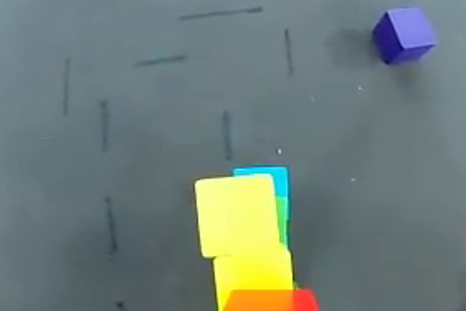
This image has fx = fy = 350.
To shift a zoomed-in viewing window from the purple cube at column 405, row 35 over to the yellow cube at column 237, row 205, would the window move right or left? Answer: Left
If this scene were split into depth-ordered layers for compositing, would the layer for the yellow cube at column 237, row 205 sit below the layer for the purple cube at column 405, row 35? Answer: No
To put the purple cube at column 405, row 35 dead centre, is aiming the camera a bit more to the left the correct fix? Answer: No
